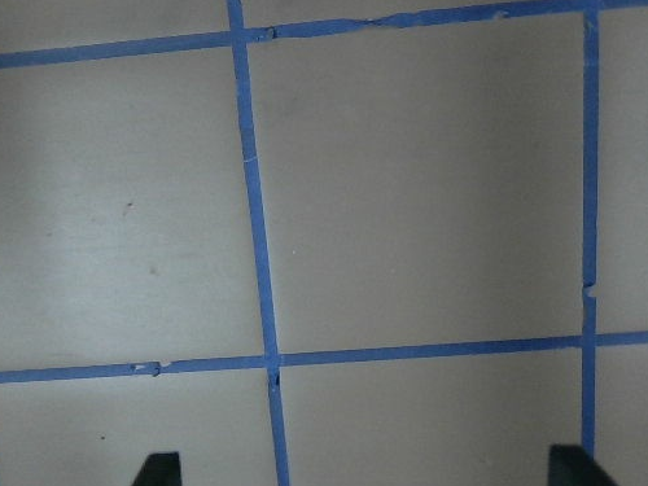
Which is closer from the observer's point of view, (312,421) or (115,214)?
(115,214)

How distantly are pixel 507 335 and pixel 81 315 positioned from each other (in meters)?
0.327

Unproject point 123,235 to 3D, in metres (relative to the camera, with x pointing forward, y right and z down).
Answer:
(0.451, -0.150, -0.006)

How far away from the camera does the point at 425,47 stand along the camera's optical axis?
41.4cm

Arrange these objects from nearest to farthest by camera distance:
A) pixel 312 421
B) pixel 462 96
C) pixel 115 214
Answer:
pixel 462 96 < pixel 115 214 < pixel 312 421

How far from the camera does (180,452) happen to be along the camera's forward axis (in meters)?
0.489

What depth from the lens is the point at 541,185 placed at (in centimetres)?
43.2

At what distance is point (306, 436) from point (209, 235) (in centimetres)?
17.8

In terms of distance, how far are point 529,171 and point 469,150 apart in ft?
0.147

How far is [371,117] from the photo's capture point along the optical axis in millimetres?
426

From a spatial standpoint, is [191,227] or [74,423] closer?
[191,227]

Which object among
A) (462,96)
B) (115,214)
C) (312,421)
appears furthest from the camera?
(312,421)

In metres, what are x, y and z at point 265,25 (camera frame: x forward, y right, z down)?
(0.415, -0.041, -0.150)

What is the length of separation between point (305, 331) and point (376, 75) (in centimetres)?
19.5

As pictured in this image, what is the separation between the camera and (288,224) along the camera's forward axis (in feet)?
1.459

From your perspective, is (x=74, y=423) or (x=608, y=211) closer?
(x=608, y=211)

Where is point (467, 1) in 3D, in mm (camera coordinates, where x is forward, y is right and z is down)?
(407, 96, -162)

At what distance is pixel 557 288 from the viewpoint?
0.447 metres

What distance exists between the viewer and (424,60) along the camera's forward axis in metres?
0.416

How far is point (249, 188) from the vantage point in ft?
1.444

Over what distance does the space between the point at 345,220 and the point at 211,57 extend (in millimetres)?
149

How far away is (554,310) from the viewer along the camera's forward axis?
17.76 inches

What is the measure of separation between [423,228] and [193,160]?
0.572ft
